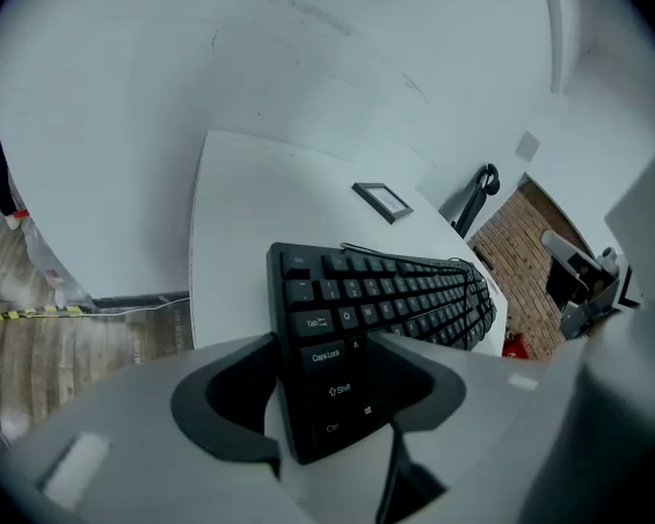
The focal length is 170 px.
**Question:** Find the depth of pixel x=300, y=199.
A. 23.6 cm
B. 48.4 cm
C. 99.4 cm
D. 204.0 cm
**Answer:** A. 23.6 cm

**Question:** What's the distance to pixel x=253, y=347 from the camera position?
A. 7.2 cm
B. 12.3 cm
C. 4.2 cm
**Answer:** A. 7.2 cm

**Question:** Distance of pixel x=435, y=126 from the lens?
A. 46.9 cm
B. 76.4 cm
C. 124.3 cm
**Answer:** A. 46.9 cm

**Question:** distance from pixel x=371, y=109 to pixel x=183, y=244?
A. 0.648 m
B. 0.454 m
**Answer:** A. 0.648 m

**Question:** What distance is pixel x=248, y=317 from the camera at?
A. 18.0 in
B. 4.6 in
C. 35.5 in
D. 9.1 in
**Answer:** B. 4.6 in

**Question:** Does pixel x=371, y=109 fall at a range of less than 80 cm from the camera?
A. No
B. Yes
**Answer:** B. Yes

